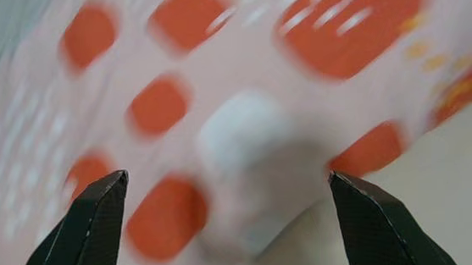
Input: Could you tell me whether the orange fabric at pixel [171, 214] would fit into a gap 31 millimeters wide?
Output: Nope
